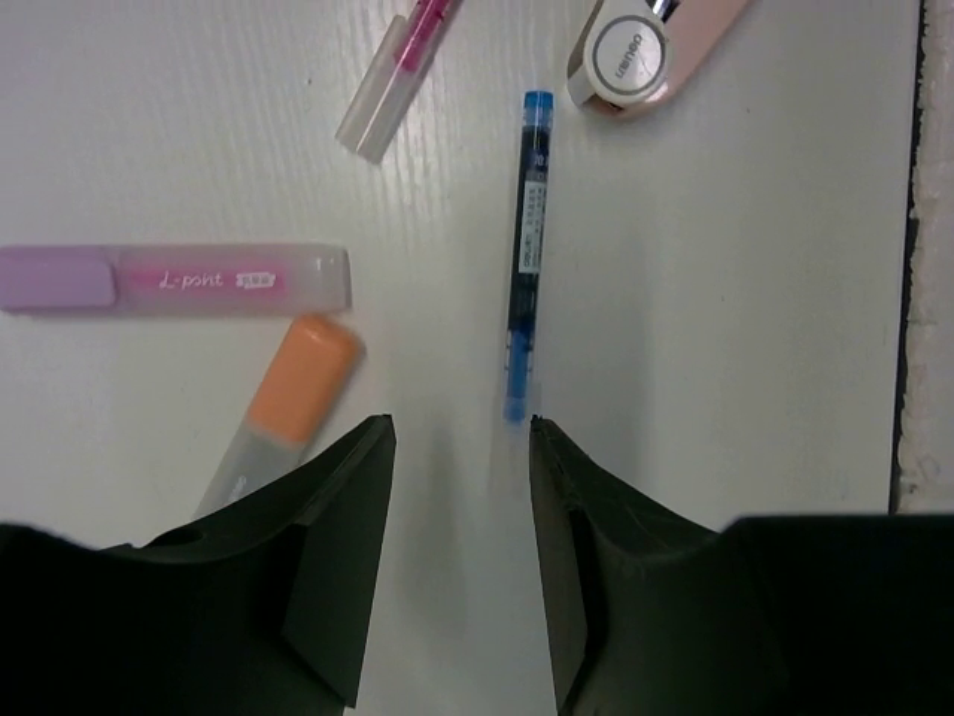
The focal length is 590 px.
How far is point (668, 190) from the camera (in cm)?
19.8
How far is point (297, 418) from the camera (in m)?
0.201
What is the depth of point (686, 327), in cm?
21.0
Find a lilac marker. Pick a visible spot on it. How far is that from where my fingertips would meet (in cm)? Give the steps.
Where the fingertips would meet: pixel (456, 431), depth ≈ 14.9 cm
Lilac marker: pixel (283, 279), depth ≈ 19.3 cm
Forward = object depth − fingertip depth = 19.3 − 14.9 = 4.4 cm
Right of the fingertips ≈ -5.9 cm
Down from the fingertips ≈ -4.5 cm
Straight-line distance = √(forward² + right² + down²) = √(4.4² + (-5.9)² + (-4.5)²) = 8.6 cm
